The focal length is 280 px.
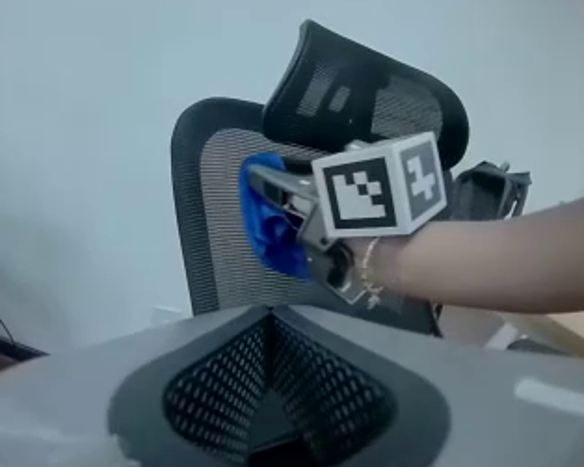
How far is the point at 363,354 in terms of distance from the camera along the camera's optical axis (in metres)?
0.082

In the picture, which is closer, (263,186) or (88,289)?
(263,186)

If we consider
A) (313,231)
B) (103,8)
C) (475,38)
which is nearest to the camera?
(313,231)

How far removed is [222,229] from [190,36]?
543 millimetres

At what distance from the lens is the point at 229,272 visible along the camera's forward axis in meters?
0.392

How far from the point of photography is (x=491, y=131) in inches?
30.49

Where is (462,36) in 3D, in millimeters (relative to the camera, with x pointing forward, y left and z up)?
(678, -560, 574)

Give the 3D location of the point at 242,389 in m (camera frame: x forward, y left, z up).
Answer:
(0.099, 0.016, -0.057)

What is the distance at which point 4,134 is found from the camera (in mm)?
530

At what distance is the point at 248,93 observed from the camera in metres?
0.629

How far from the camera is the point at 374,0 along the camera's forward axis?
609mm

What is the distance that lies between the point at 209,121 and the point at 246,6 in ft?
1.576

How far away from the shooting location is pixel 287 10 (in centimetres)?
58.1

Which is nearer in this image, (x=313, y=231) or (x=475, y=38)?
(x=313, y=231)

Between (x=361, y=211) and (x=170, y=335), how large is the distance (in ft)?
0.589

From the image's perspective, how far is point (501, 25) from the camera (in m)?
0.693

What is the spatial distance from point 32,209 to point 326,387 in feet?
2.999

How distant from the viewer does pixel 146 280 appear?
0.717 meters

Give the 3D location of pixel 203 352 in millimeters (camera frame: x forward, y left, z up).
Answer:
(79, 24, -35)

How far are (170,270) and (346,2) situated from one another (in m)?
0.885

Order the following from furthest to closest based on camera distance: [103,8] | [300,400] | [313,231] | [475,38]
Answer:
[475,38], [103,8], [313,231], [300,400]

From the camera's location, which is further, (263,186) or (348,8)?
(348,8)

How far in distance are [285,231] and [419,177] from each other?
6.21 inches
